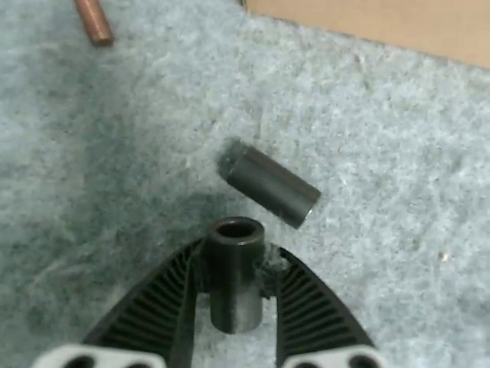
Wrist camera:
What's the depth of the cardboard box located at <452, 28> in this frame in cm? Depth: 14.4 centimetres.
The dark matte cylindrical metal sleeve located at <268, 183> — how long is it in cm? Approximately 3.3 centimetres.
For my lab report, what is the width of the dark matte cylindrical metal sleeve located at <268, 183> in cm? 1.6 centimetres, roughly.
Can you measure the dark matte cylindrical metal sleeve located at <268, 183> to the cardboard box located at <452, 28> in cm? About 10.2 centimetres.
